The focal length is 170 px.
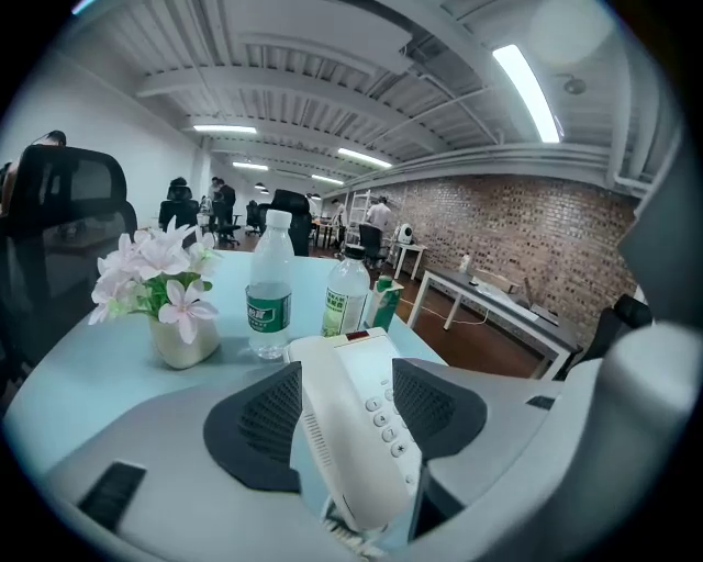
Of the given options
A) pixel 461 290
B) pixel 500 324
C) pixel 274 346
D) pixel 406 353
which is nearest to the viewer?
pixel 274 346

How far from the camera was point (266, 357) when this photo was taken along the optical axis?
0.766 ft

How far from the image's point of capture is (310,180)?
16.555 feet

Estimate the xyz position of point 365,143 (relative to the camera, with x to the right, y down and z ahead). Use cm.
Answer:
(37.3, -336.2, 340.3)

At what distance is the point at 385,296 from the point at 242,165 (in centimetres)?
623.4

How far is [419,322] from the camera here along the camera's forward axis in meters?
2.052

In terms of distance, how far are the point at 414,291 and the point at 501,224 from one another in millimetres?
1919

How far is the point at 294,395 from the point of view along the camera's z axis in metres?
0.079

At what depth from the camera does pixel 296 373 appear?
0.082 meters

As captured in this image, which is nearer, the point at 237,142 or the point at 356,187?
the point at 237,142

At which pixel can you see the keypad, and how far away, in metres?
(383, 419), 0.146 metres

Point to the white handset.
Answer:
[344, 439]

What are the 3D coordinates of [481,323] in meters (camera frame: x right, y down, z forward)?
(2.206, 0.739, 2.309)

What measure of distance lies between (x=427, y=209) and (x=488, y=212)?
4.545 feet

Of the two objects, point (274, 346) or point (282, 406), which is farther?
point (274, 346)

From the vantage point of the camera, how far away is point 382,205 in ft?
10.833

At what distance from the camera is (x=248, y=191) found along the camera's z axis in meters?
4.418

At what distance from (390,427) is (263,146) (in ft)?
18.661

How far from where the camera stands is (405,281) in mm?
3421
